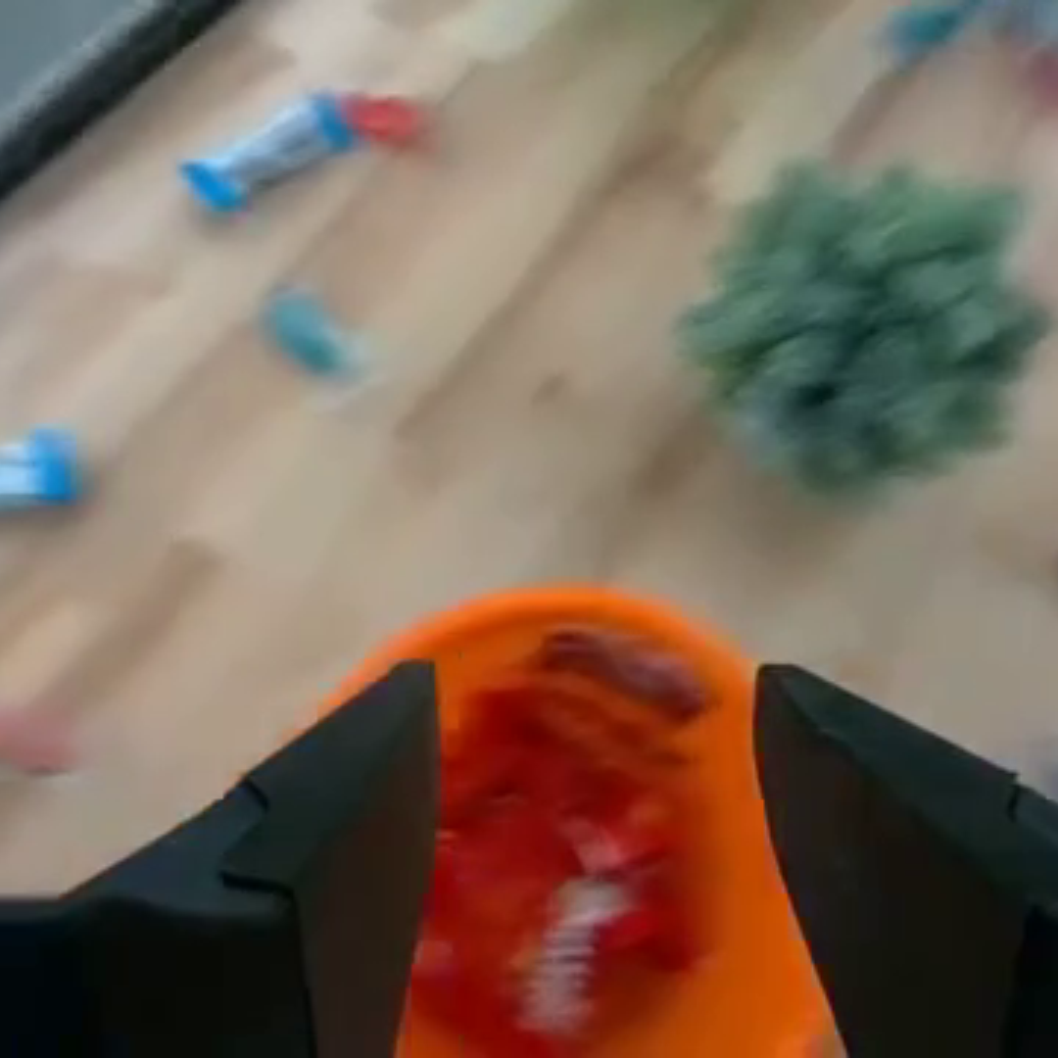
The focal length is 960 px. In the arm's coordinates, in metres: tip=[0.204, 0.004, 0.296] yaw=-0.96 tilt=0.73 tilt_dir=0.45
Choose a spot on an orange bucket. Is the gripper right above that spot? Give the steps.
Orange bucket: at (580, 677)
Where the gripper would land: (437, 849)
Gap right in the image ~ 0.043 m
Gap up in the image ~ 0.053 m
Image right, in the arm's axes = (cos(yaw), sin(yaw)) = (cos(-0.96), sin(-0.96)) = (0.574, -0.819)
Image up, in the arm's axes = (-sin(yaw), cos(yaw)) = (0.819, 0.574)
Move = gap right * image right + gap up * image up = 0.043 * (0.574, -0.819) + 0.053 * (0.819, 0.574) = (0.068, -0.005) m
New position = tip + move = (0.204, 0.004) + (0.068, -0.005) = (0.272, -0.001) m
Length of the move = sqrt(0.068**2 + (-0.005)**2) = 0.068 m
Lined up (within 0.02 m)? 0.068 >= 0.02, so no
